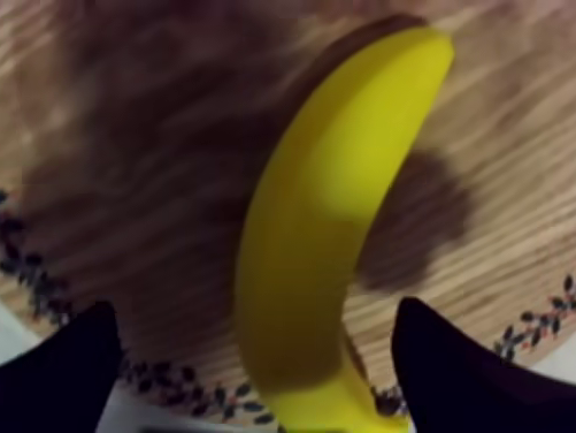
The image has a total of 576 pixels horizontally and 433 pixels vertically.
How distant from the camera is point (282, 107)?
0.124 metres

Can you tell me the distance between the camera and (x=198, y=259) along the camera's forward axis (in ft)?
0.460

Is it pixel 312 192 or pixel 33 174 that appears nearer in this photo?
pixel 312 192

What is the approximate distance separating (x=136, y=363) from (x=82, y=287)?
0.036 meters

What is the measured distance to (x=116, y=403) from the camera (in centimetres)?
17.2

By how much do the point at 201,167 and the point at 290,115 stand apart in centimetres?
3.0

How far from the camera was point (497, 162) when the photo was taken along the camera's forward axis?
136 mm

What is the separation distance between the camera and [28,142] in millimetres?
117

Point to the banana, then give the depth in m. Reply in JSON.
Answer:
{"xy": [335, 220], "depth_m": 0.102}

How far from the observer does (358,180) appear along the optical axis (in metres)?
0.101

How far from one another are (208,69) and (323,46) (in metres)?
0.032

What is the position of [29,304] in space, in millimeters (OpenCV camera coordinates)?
(-91, 31, 136)

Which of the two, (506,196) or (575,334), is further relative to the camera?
(575,334)

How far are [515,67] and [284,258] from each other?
0.310 feet

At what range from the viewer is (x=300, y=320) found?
110 millimetres

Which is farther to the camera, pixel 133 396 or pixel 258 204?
pixel 133 396

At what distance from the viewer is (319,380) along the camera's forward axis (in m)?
0.122

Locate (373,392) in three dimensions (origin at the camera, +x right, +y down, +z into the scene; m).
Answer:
(0.034, 0.070, 0.166)
